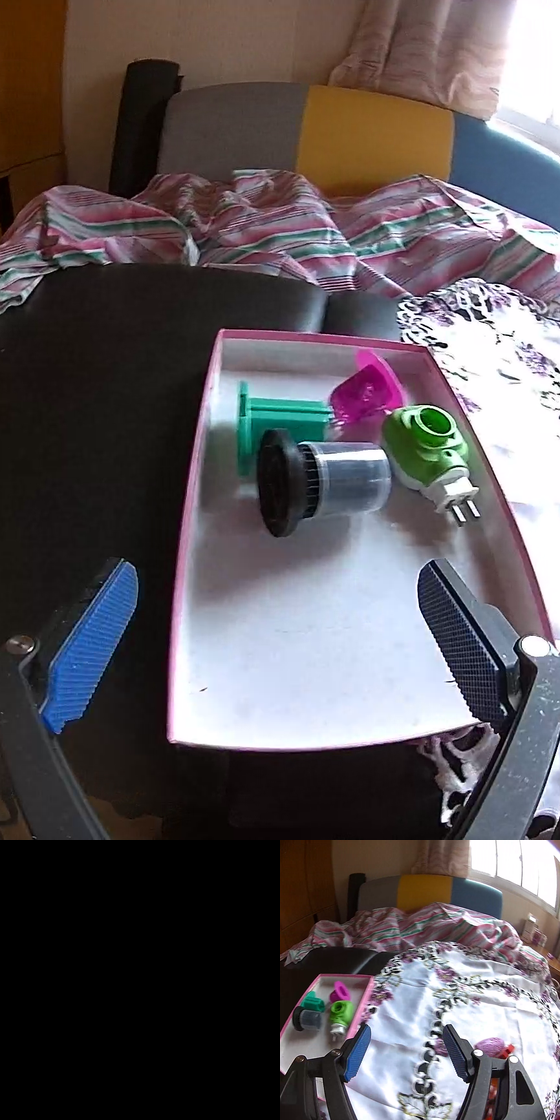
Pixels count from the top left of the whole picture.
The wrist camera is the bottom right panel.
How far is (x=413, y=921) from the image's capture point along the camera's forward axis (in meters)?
0.67

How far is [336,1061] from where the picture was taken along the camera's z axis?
57mm

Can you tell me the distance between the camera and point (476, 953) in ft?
1.62

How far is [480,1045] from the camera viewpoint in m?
0.21

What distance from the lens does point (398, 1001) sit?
306 millimetres

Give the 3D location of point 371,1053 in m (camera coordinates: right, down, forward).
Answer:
(-0.086, 0.133, 0.202)

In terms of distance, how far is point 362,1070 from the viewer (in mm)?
173

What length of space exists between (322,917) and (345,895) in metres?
0.36

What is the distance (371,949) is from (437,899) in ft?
1.89

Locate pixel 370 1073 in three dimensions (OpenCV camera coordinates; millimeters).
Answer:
(-80, 158, 172)

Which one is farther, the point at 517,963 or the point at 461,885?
the point at 461,885

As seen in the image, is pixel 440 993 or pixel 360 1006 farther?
pixel 440 993

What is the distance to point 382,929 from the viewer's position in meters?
0.64

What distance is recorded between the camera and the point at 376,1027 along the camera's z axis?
244mm

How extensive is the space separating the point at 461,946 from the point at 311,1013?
1.774 ft

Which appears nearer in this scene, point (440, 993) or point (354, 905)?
point (440, 993)

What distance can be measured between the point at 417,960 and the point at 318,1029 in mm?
352
